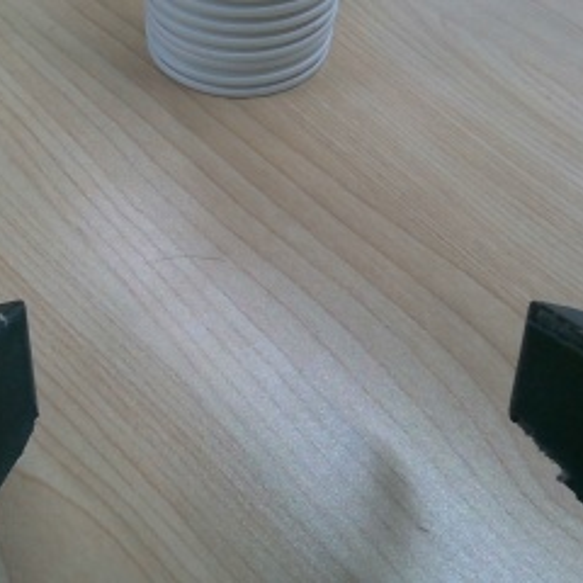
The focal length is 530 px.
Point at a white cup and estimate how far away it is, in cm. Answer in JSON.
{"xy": [239, 47], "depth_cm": 17.6}
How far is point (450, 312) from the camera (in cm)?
15.1
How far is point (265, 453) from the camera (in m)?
0.131
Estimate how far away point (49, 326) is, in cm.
14.7
